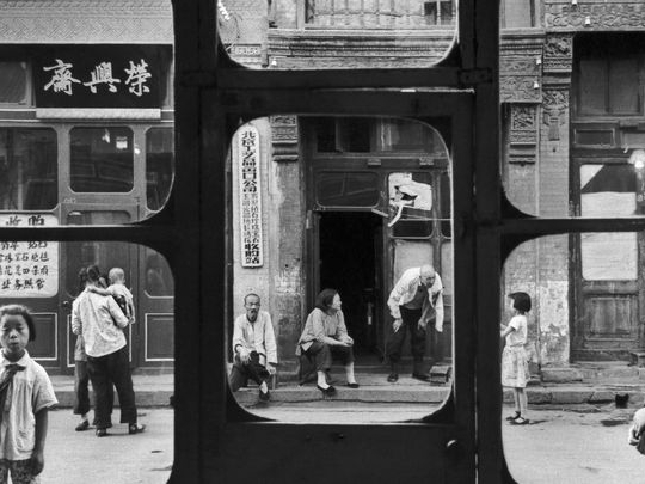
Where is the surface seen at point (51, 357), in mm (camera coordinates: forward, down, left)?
(11064, 1436, 3351)

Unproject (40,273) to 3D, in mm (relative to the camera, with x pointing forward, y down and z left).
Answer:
(11115, 387, 3514)

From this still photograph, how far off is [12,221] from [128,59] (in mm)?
2423

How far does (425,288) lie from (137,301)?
361 centimetres

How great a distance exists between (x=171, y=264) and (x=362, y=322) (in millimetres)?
11074

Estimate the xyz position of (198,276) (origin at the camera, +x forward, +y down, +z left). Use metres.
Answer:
(1.71, 0.07, 0.24)

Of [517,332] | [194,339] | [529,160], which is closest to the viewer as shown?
[194,339]

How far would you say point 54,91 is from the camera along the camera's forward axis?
36.0 ft

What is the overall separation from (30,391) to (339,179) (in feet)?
24.7

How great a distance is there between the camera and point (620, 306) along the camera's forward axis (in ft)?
36.0

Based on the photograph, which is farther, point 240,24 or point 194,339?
point 240,24

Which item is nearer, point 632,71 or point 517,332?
point 517,332

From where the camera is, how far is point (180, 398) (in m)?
1.72

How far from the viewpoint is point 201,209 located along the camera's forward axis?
171 cm

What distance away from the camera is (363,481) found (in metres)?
1.69

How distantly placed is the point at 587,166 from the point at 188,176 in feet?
30.5

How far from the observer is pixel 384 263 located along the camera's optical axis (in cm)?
1179

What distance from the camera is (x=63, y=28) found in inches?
431

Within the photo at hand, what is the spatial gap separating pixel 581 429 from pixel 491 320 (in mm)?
7974

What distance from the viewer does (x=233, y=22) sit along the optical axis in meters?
11.3

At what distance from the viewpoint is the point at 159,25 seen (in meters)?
10.9

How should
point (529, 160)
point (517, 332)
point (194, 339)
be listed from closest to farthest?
point (194, 339) → point (517, 332) → point (529, 160)

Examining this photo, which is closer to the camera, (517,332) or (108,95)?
(517,332)
